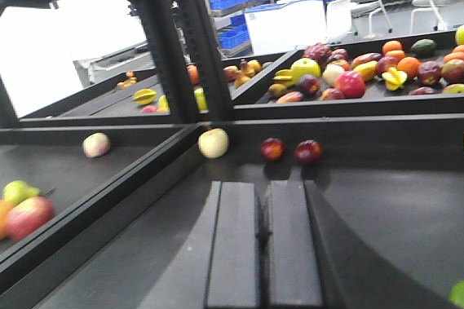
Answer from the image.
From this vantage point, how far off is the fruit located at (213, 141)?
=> Roughly 1.103 meters.
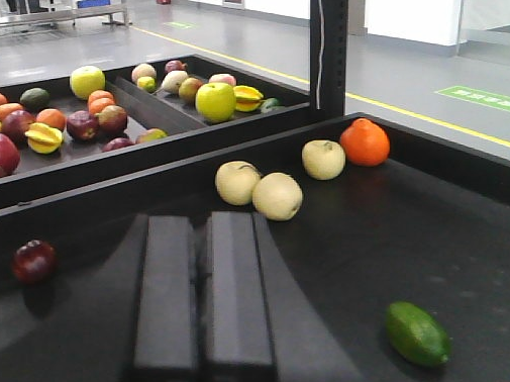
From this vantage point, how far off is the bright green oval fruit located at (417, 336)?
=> Roughly 0.541 meters.
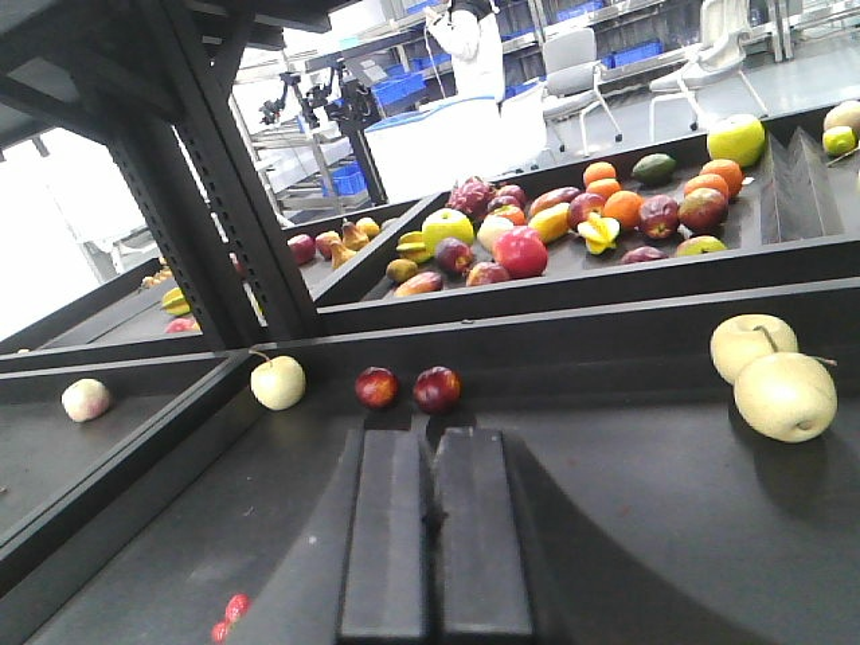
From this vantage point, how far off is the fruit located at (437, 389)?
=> Roughly 0.840 meters.
